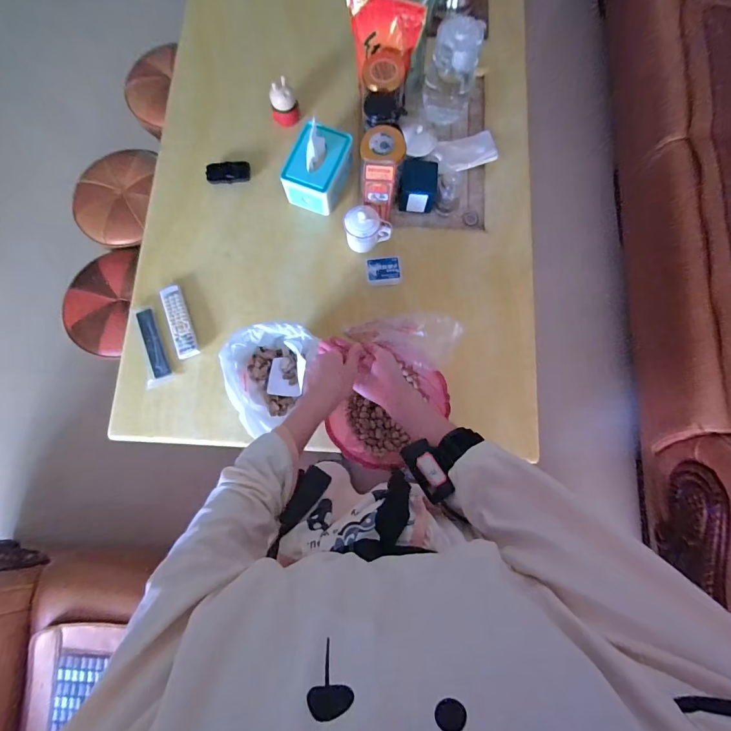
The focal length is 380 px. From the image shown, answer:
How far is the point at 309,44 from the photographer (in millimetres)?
1065

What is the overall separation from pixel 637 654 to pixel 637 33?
84.94 inches

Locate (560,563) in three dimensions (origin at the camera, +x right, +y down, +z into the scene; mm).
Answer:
(161, 163, 315)

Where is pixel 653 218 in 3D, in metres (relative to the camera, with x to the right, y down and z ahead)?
(1.009, -0.514, 1.333)

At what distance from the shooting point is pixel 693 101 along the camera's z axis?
47.01 inches

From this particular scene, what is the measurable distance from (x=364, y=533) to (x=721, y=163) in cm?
154.0

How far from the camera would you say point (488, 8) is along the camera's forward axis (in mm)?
1113

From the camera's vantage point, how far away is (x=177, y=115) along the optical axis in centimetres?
103.3

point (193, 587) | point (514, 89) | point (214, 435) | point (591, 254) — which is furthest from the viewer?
point (591, 254)

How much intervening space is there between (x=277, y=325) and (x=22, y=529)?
59.59 inches

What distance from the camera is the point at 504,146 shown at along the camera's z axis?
39.44 inches

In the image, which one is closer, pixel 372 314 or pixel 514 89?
pixel 372 314

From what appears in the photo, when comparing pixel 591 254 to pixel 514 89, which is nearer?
pixel 514 89

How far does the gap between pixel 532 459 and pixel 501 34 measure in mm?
1211

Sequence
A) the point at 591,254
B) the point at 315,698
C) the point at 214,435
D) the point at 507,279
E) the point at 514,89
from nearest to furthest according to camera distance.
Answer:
the point at 315,698 → the point at 214,435 → the point at 507,279 → the point at 514,89 → the point at 591,254

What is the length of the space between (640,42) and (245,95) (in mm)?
1554

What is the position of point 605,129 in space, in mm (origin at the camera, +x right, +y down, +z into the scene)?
(1047, -1030, 1663)

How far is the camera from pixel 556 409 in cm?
189.3

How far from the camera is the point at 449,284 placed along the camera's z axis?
985 millimetres

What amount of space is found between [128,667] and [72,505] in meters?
1.714

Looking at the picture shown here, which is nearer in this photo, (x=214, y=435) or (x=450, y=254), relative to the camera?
(x=214, y=435)

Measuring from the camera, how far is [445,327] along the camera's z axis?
82.0 cm

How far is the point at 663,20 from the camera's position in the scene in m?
1.361
